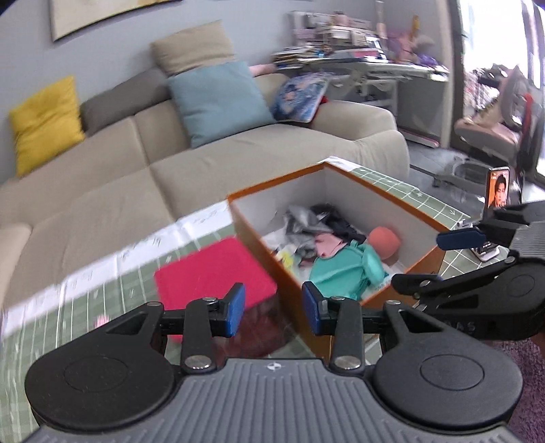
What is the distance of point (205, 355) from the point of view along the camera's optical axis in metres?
0.06

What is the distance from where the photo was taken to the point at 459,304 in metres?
0.10

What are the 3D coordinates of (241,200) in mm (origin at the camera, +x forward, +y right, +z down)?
(420, -55, -45)

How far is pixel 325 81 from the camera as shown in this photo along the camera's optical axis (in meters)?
1.06

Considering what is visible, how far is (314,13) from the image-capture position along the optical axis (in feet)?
4.11

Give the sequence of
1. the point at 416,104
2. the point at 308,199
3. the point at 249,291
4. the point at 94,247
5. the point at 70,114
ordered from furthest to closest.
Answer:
the point at 416,104
the point at 70,114
the point at 94,247
the point at 308,199
the point at 249,291

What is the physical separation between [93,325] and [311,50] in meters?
1.64

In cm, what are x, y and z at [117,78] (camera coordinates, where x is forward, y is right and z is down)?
(96.1, -81.6, -77.0)

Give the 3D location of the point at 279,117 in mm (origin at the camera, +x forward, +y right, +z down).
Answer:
(1158, 20, -534)

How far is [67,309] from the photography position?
14.94 inches

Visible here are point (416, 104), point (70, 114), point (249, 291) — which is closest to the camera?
point (249, 291)

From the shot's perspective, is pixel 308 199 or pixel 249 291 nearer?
pixel 249 291

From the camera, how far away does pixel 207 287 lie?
0.821ft

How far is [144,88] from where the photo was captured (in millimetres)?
985

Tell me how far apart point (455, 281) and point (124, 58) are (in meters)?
1.50

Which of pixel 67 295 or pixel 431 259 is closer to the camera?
pixel 431 259

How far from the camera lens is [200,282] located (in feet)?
0.84

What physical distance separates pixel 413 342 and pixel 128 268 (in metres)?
0.54

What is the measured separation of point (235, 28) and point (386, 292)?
1.59m

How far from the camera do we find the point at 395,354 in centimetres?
5.9

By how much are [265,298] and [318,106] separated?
1135mm

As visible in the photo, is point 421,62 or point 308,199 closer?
point 308,199

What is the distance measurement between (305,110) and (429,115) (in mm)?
1370
